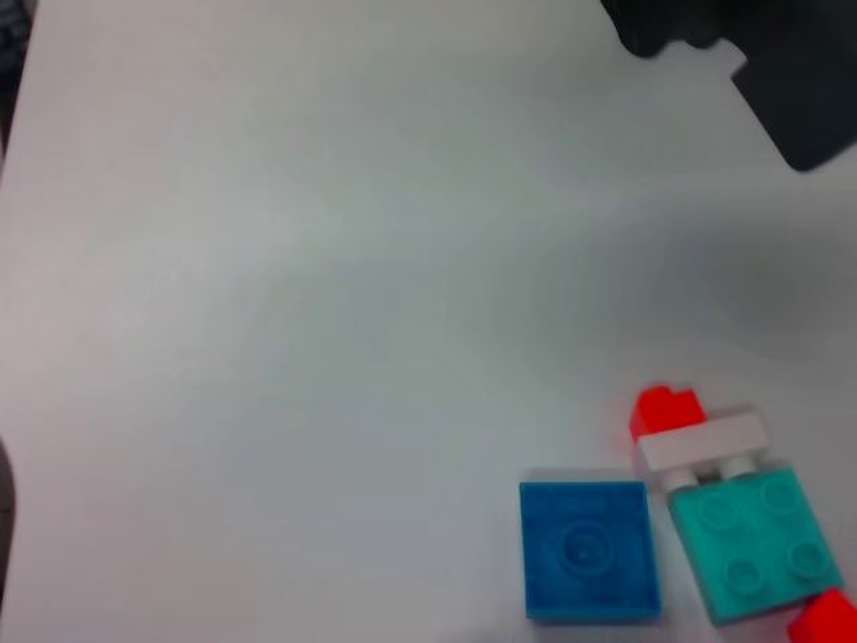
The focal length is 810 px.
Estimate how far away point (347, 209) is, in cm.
27.4
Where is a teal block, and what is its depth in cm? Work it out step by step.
Position in the image: (759, 556)
Edge pixels: (691, 564), (814, 517)
Apparent span = √((814 - 691)² + (564 - 517)²) = 132 px
Real span ≈ 3.2 cm
Depth = focal length · real span / apparent span = 810 · 3.2 / 132 = 19.6 cm
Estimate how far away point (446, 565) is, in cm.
21.1
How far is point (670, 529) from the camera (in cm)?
21.1
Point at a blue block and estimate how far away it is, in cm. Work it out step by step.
Position in the image: (591, 569)
Edge pixels: (524, 554), (653, 548)
Apparent span = √((653 - 524)² + (554 - 548)²) = 129 px
Real span ≈ 3.1 cm
Depth = focal length · real span / apparent span = 810 · 3.1 / 129 = 19.5 cm
